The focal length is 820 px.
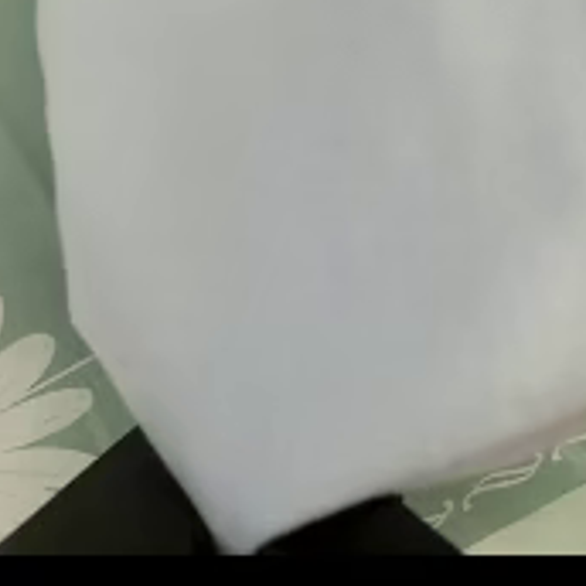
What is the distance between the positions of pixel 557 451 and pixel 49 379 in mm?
175

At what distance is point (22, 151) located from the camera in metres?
0.215

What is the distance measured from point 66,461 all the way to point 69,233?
0.236 ft

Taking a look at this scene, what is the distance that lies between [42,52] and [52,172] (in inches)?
1.24

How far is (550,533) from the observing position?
11.89 inches

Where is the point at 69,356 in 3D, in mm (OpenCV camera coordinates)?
(-66, 19, 238)

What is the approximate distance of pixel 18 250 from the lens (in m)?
0.224

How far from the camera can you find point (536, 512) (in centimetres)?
29.8

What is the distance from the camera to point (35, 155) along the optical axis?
8.54 inches

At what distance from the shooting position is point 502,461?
0.940 feet

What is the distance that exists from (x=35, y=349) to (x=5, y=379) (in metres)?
0.013

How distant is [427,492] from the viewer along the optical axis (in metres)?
0.284

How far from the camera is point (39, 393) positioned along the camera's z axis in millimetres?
240

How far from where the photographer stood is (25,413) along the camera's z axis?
0.790 feet

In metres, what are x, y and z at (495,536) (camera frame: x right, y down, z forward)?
(0.072, 0.086, 0.297)

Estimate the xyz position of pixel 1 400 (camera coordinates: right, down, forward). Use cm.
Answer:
(-8.6, 3.2, 23.8)
